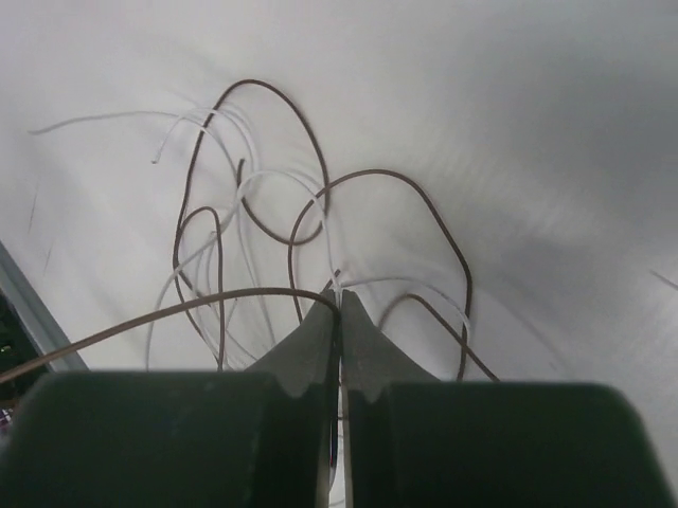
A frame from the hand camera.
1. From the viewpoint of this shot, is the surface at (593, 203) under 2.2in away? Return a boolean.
false
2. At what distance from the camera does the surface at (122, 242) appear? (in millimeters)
approximately 282mm
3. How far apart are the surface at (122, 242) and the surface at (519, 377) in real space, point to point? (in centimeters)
approximately 25.8cm
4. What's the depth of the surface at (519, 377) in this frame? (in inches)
approximately 5.9in
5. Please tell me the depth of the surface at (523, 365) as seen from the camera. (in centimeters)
approximately 14.8cm
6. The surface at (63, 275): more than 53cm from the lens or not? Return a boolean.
false
